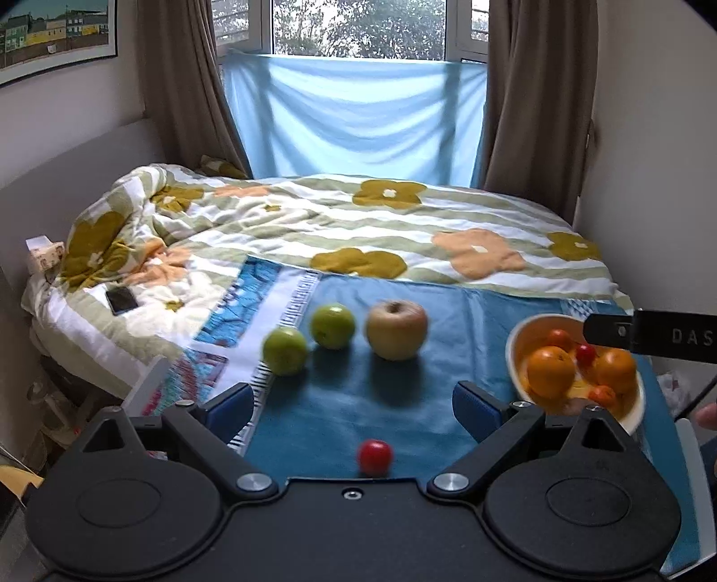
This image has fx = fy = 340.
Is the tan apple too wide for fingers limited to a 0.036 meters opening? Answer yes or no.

Yes.

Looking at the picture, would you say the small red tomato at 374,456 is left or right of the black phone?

right

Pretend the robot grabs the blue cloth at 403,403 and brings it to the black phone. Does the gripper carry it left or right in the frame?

left

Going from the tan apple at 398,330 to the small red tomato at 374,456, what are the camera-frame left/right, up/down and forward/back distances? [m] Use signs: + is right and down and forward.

-0.030, 0.106, -0.086

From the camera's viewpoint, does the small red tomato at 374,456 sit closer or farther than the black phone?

closer

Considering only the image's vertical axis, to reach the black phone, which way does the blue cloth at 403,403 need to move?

up

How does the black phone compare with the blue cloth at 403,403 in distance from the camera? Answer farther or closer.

farther

